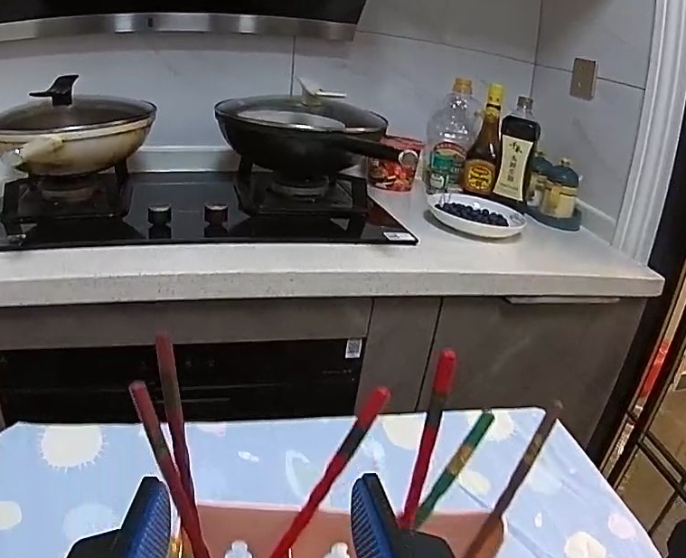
From the look of it, point (615, 164) is 1.135 meters from the camera.
Point (313, 154) lies at roughly 0.948 meters from the camera.
Of point (541, 517) and point (463, 389), the camera is farther from point (463, 389).
From the lens, point (192, 145) is about 1.237 meters away.
Looking through the camera, point (359, 55) is about 1.263 meters away.
Point (615, 164) and point (359, 55) sit about 0.641 meters from each other.
From the viewpoint of this photo, point (300, 158) is 0.961 meters away.
Point (313, 154) lies at a distance from point (300, 158) of about 0.027 meters.
